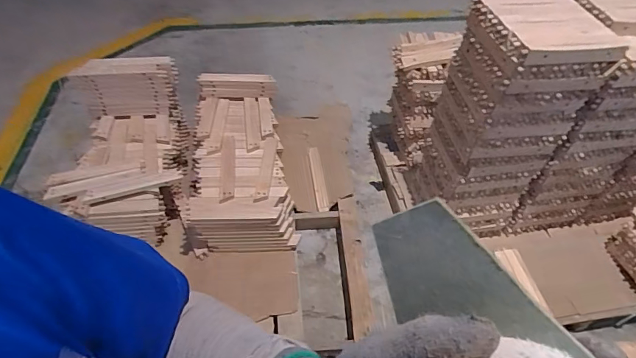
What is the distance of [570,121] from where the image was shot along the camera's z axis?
108.3 centimetres

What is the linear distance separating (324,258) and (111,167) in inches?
31.58

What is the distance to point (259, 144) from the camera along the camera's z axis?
1491 millimetres

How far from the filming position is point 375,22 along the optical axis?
98.41 inches

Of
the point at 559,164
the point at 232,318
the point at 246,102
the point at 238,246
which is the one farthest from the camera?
the point at 246,102

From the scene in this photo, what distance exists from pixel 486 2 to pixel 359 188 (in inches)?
36.56

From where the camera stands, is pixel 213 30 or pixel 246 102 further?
pixel 213 30

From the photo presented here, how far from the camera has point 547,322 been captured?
165 millimetres

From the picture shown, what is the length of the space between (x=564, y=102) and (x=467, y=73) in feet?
0.812

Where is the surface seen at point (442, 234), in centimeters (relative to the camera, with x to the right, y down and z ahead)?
(5.3, 2.4, 17.5)

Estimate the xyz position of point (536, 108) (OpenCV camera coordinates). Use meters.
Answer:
(0.544, -0.175, 1.026)

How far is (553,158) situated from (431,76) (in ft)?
1.587

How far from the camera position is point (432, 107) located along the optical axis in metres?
1.496

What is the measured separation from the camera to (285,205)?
1366 mm

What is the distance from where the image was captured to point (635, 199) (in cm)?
144.7

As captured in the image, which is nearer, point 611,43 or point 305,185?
point 611,43

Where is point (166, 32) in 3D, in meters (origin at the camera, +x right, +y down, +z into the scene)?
(-0.898, -0.867, 2.442)

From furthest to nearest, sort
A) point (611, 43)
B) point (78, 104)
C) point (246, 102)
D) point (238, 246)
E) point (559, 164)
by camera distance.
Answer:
point (78, 104) > point (246, 102) > point (238, 246) > point (559, 164) > point (611, 43)

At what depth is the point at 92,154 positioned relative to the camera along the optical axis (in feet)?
4.772

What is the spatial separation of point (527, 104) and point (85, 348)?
1.047 m

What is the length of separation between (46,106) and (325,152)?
1512mm

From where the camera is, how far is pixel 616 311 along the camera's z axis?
136.0 cm
